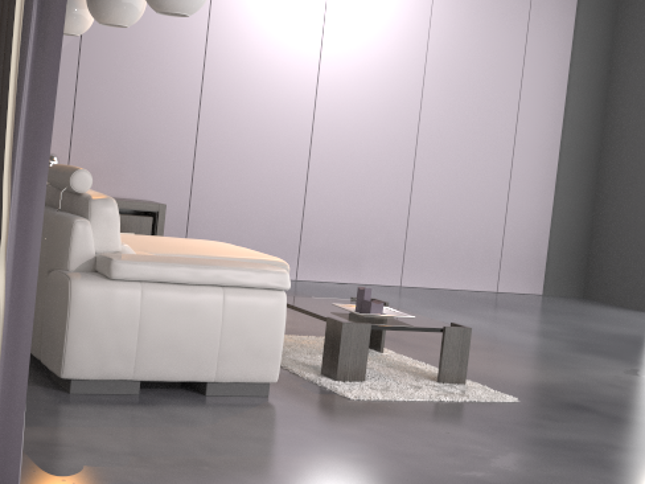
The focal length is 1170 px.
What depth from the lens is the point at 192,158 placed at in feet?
29.7

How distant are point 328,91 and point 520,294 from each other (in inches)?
104

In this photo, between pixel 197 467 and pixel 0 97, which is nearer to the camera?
pixel 0 97

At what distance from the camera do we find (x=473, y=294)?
10.2m

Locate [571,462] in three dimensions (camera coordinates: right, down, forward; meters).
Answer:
(0.90, 0.80, 4.35)

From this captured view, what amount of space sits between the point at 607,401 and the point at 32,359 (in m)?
2.70

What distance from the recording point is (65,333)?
4388 millimetres

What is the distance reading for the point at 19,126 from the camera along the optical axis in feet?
8.82

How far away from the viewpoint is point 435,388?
541cm

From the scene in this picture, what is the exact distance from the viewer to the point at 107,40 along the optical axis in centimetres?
862

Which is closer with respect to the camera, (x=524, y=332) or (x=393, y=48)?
(x=524, y=332)

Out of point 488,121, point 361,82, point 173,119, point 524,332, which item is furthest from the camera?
point 488,121

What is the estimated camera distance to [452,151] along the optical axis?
10.2 meters

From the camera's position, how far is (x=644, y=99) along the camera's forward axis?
34.4ft

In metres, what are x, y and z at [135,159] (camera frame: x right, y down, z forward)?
(-1.43, -0.63, 8.83)

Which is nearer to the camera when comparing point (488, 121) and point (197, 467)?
point (197, 467)

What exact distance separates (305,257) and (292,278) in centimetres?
21

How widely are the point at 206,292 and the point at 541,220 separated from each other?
6.52 m

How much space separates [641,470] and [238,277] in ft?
5.46

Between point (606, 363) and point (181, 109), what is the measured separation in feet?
12.4

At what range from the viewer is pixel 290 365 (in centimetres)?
555

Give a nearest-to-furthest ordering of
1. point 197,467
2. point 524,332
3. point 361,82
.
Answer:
point 197,467, point 524,332, point 361,82

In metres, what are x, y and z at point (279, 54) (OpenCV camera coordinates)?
(-0.34, -1.49, 9.30)
